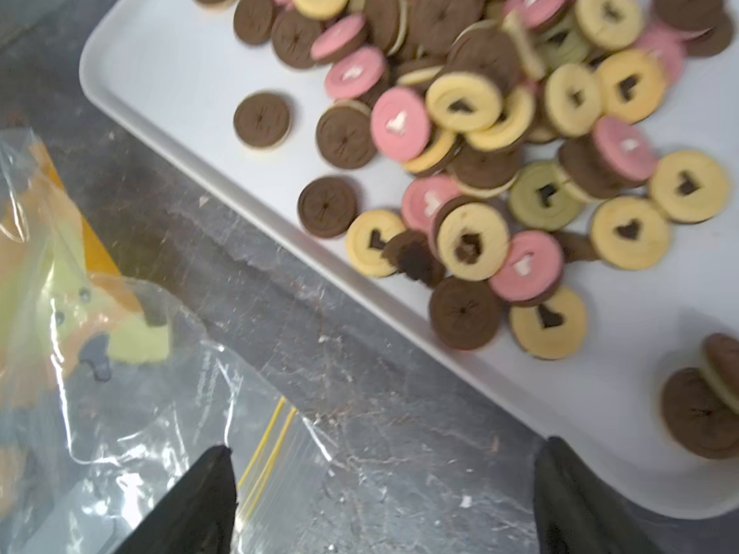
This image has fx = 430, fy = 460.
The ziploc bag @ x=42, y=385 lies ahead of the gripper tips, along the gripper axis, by 4.0 in.
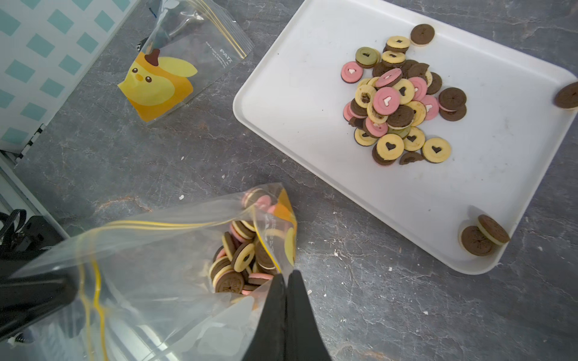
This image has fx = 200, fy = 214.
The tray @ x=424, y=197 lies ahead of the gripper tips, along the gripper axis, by 6.1 in.
